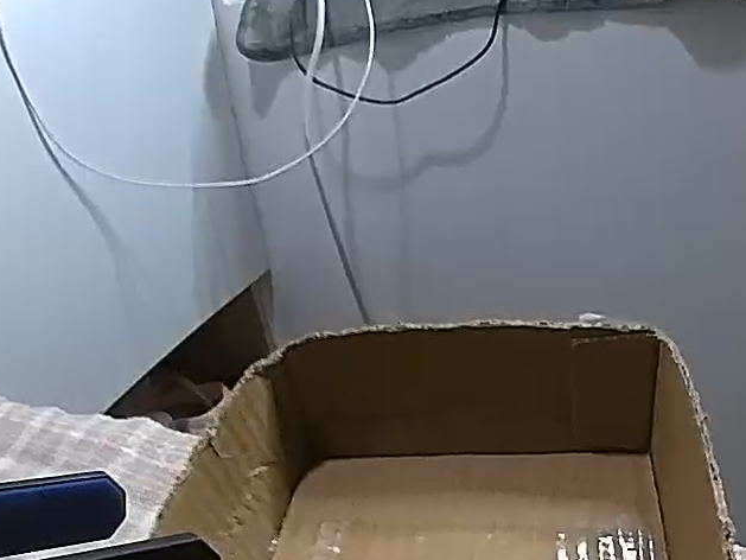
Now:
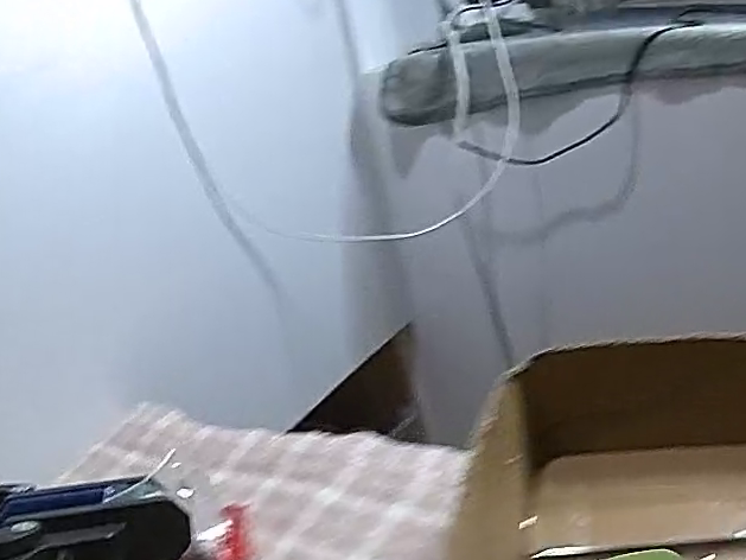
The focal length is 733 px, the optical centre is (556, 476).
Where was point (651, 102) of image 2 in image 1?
[524, 38]
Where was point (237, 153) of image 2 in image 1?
[74, 94]
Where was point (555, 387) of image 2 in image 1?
[317, 380]
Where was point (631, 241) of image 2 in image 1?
[495, 191]
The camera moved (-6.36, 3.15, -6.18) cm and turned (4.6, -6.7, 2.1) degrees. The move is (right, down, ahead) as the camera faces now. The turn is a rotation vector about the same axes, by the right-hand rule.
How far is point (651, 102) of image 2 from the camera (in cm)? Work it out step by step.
Match in image 1: (524, 38)
Lens distortion: too large to triangulate
Depth ≈ 60.2 cm
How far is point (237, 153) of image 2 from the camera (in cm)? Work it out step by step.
Match in image 1: (74, 94)
Lens distortion: too large to triangulate
Depth ≈ 57.8 cm
